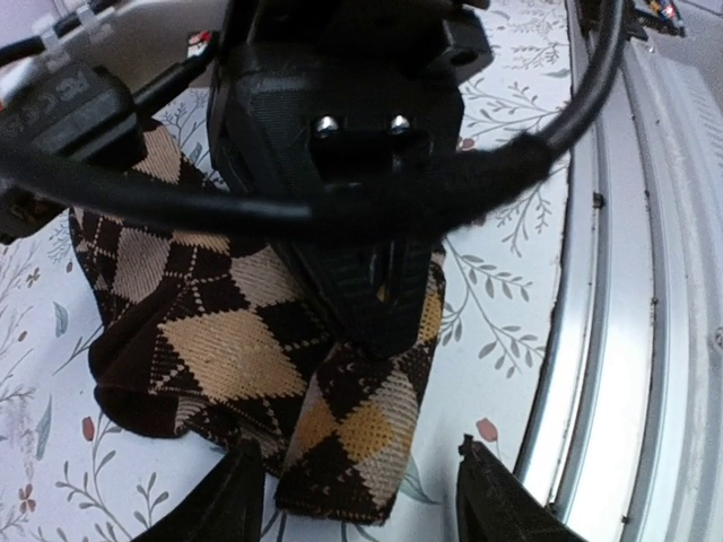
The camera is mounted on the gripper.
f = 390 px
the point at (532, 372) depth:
11.9 centimetres
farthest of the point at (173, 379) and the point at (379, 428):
The point at (173, 379)
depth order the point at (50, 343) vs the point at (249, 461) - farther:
The point at (50, 343)
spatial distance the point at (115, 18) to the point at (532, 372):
16.3 centimetres
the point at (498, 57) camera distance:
24.0 centimetres
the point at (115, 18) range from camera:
6.9 centimetres
